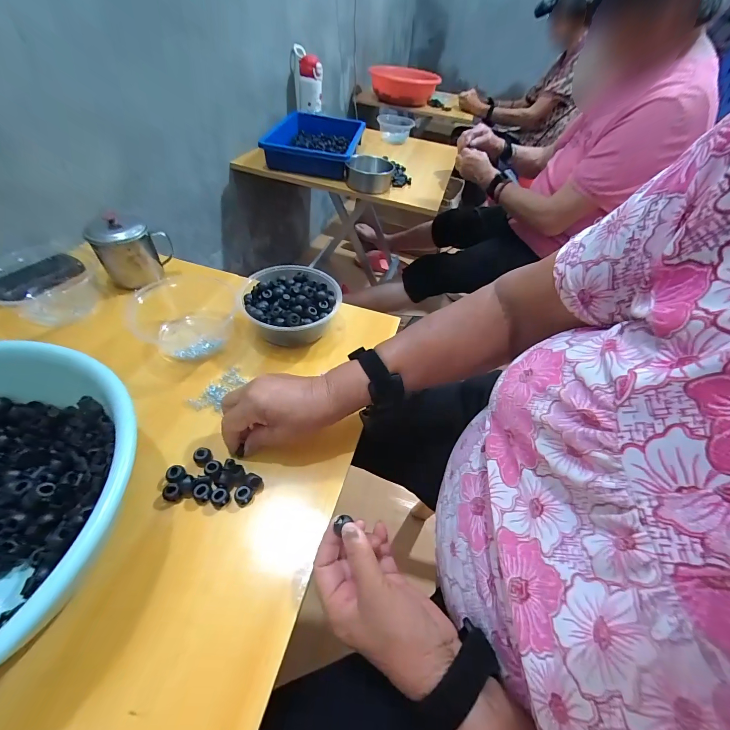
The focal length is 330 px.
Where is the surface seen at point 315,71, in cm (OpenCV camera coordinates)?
(-15.2, -89.5, 100.3)

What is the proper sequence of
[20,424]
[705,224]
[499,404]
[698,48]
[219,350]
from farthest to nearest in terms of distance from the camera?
[698,48], [219,350], [20,424], [499,404], [705,224]

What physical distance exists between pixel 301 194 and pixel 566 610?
1489mm

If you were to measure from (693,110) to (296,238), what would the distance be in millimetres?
1216

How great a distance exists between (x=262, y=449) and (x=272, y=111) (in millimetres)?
1140

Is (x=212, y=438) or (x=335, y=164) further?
(x=335, y=164)

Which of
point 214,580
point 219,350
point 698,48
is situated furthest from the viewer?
point 698,48

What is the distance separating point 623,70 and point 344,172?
2.242ft

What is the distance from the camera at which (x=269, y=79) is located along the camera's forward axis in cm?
94.7

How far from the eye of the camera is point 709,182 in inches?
6.80

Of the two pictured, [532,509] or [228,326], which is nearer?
[532,509]

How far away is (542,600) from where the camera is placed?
0.187 m

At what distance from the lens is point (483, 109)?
65.08 inches

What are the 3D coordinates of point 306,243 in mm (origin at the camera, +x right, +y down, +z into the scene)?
(-269, -558, 1508)

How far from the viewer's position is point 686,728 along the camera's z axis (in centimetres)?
12.7

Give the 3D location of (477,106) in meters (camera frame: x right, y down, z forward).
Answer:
(0.557, -1.280, 1.631)

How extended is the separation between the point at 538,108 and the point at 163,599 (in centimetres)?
213.5

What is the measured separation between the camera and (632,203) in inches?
8.63

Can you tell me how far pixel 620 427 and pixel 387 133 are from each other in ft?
4.403

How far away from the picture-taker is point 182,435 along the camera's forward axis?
1.238 ft

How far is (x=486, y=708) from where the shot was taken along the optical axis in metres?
0.212

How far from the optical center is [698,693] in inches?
5.08

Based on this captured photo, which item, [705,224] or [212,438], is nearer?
[705,224]
